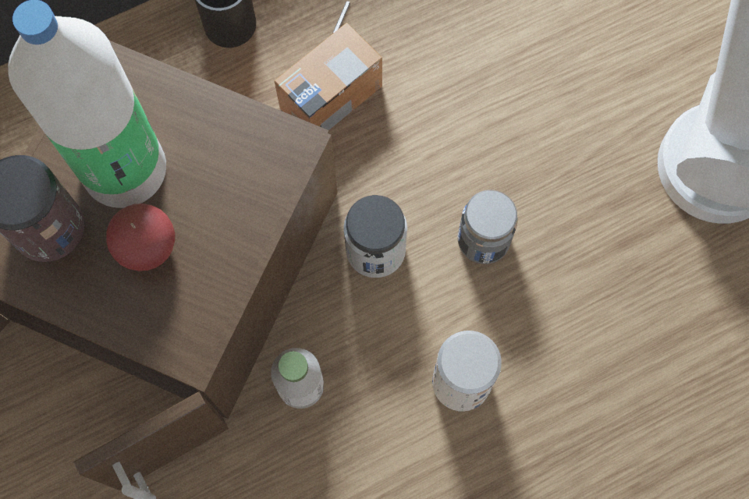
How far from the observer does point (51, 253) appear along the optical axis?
1076 millimetres

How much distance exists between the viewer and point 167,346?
1.07 meters

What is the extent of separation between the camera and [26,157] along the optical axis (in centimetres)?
101.9

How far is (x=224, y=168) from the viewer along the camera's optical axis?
44.52 inches

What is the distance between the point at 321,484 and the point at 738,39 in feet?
2.07

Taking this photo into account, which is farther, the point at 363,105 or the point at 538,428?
the point at 363,105

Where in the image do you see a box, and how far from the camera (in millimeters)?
[331,79], 1267 millimeters

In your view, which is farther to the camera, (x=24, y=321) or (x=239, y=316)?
(x=24, y=321)

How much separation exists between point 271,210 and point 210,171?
0.254ft

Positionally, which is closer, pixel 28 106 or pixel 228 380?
pixel 28 106

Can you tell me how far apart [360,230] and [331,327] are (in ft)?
0.45

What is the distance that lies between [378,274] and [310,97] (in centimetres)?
21.8

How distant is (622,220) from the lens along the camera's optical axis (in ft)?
4.25

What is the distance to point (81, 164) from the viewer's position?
1006mm

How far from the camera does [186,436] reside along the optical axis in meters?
1.14

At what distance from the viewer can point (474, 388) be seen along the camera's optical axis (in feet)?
3.65

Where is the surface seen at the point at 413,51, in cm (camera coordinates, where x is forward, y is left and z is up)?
(136.3, -4.9, 24.7)

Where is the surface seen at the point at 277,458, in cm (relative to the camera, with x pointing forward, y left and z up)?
(121.4, 10.8, -23.2)
